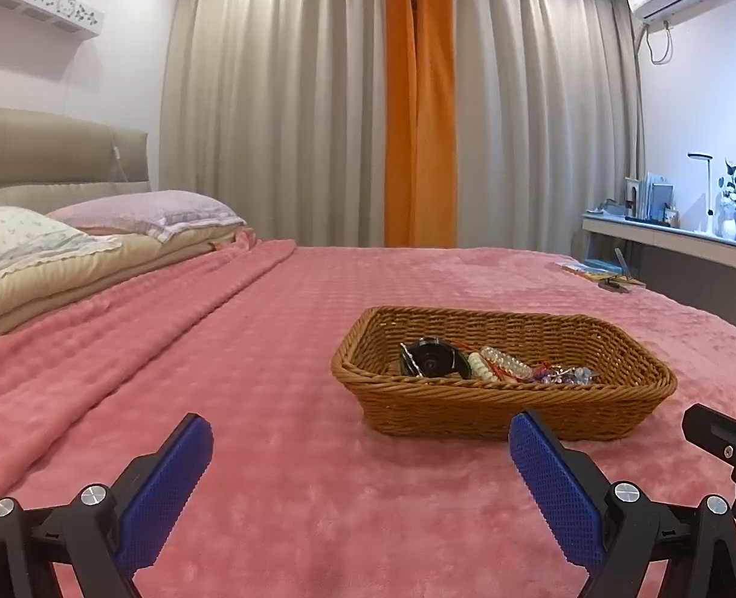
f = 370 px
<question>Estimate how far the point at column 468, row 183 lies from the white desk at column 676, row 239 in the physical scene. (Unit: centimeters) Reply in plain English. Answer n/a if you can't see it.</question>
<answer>My estimate is 122.9 cm.</answer>
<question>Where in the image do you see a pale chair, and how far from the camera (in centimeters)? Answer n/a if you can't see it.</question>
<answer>n/a</answer>
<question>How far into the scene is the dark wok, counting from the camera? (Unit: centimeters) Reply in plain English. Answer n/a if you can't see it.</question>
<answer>n/a</answer>
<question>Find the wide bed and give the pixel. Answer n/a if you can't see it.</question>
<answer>column 302, row 336</answer>
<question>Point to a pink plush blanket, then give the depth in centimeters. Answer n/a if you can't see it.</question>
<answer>column 362, row 517, 20.0 cm</answer>
